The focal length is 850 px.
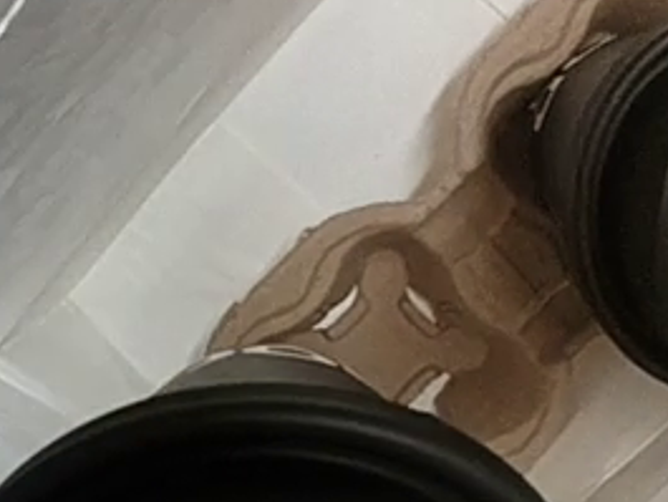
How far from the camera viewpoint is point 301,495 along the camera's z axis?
7.7cm

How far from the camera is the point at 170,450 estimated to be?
81 millimetres

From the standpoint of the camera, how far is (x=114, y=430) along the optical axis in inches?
3.18

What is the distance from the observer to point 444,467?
0.275ft

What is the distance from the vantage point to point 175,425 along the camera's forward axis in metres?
0.081

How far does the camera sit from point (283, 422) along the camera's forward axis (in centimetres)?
8.2

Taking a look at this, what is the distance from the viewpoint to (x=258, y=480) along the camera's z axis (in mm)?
79
